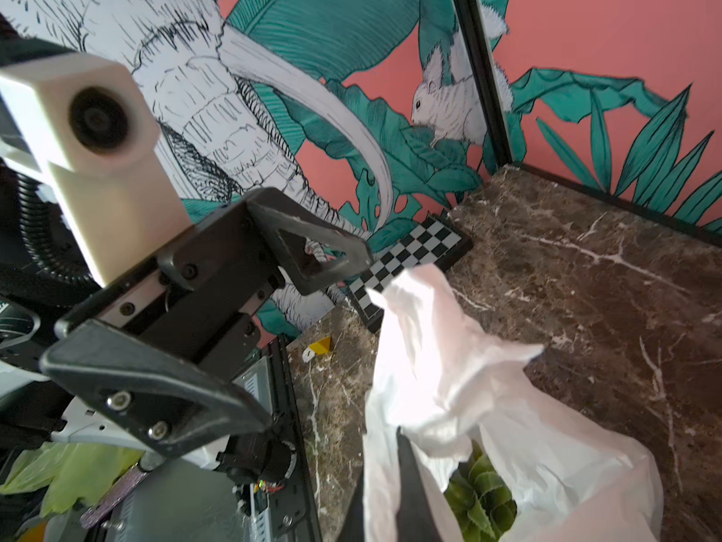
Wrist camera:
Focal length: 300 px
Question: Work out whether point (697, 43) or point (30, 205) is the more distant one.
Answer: point (697, 43)

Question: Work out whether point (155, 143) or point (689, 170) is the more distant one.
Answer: point (689, 170)

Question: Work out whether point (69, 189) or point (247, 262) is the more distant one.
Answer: point (247, 262)

